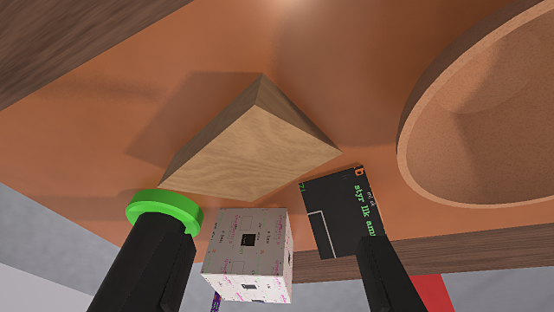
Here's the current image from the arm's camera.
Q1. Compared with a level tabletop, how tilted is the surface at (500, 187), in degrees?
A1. 70°

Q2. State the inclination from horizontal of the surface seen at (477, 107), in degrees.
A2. 1°

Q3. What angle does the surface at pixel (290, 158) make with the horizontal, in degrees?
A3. 22°

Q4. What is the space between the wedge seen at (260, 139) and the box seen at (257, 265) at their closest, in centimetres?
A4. 1.1 centimetres

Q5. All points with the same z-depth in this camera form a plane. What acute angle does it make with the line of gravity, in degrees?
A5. 45°

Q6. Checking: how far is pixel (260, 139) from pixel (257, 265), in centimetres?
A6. 13.8 centimetres

